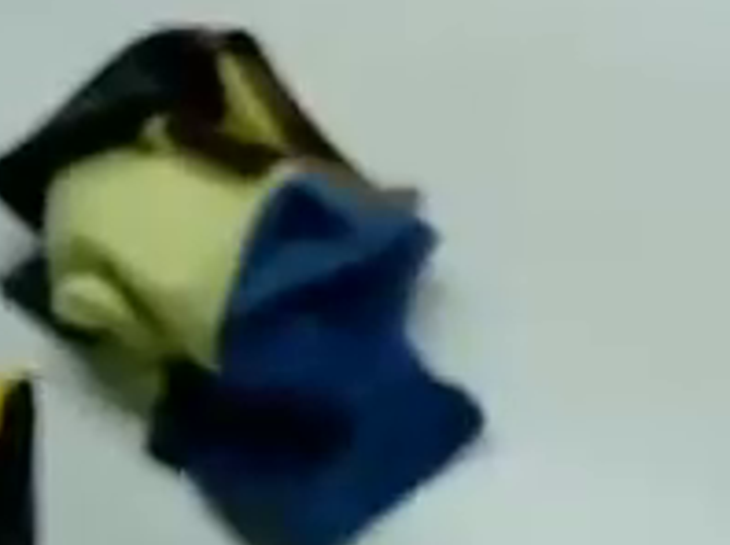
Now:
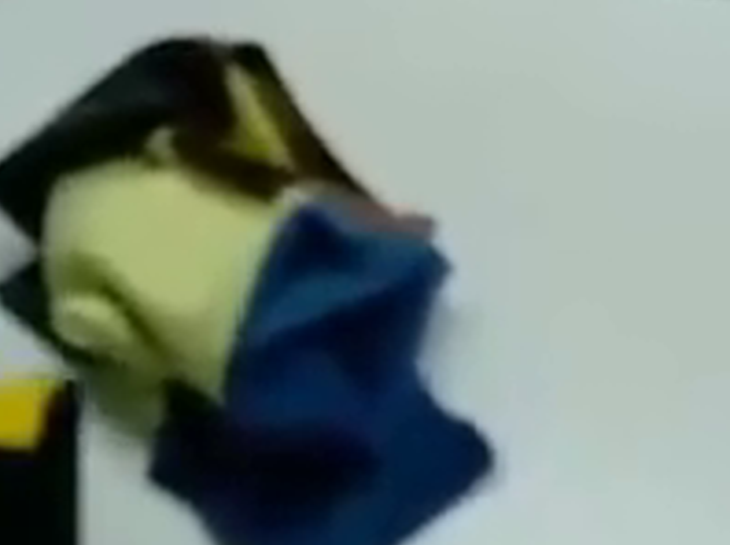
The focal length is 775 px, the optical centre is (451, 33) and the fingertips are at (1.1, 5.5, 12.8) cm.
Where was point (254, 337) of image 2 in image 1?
[242, 309]
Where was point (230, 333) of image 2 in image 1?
[220, 306]
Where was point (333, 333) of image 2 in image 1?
[320, 302]
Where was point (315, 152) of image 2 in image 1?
[303, 132]
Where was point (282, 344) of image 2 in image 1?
[270, 314]
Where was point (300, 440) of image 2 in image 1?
[290, 406]
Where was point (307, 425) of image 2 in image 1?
[297, 392]
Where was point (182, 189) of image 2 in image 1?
[176, 173]
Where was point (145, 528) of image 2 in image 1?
[139, 499]
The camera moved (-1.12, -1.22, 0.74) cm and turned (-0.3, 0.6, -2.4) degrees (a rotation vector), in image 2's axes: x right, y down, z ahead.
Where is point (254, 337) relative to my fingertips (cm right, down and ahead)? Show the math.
Same point in image 1: (242, 309)
Lens distortion: too large to triangulate
Depth ≈ 21.4 cm
Right of the camera ≈ -5.9 cm
Down from the camera ≈ 9.1 cm
From the fingertips = (right, down, depth) − fingertips = (-5.9, 9.1, 21.4) − (1.1, 5.5, 12.8) = (-7.0, 3.6, 8.6) cm
Between the fingers? no
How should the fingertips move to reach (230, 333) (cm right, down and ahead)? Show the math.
Same point in image 1: (220, 306)
Lens distortion: too large to triangulate
Depth ≈ 22.1 cm
Right of the camera ≈ -6.9 cm
Down from the camera ≈ 9.3 cm
From the fingertips = (right, down, depth) − fingertips = (-6.9, 9.3, 22.1) − (1.1, 5.5, 12.8) = (-8.0, 3.8, 9.3) cm
Between the fingers? no
